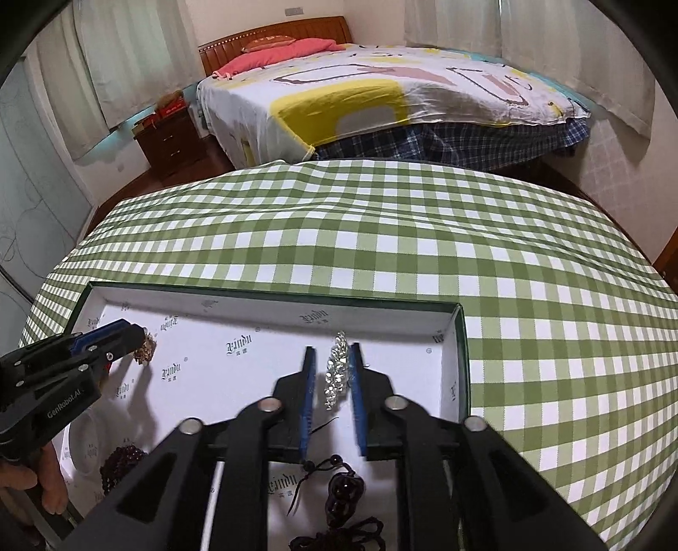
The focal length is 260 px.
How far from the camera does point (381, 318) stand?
0.438 feet

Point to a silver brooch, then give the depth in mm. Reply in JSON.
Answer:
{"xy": [336, 373], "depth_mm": 138}

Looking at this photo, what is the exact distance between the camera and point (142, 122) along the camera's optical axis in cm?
121.7

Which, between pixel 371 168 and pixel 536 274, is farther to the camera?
pixel 371 168

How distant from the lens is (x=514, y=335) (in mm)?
134

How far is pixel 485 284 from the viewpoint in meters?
0.154

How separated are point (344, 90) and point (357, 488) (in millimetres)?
436

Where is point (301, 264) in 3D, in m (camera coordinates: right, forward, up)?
(-0.021, 0.185, 0.019)

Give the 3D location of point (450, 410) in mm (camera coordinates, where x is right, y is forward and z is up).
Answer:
(57, 106, -57)

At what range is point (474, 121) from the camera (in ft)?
1.334

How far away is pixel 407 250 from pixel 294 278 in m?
0.082

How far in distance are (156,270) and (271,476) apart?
22.3 centimetres

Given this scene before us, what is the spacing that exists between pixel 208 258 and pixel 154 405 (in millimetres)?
133

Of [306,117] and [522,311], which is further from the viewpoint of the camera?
[306,117]

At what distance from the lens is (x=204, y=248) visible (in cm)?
21.8

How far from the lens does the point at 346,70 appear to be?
0.416 metres

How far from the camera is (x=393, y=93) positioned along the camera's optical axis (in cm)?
31.4

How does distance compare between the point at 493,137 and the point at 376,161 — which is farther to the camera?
the point at 493,137
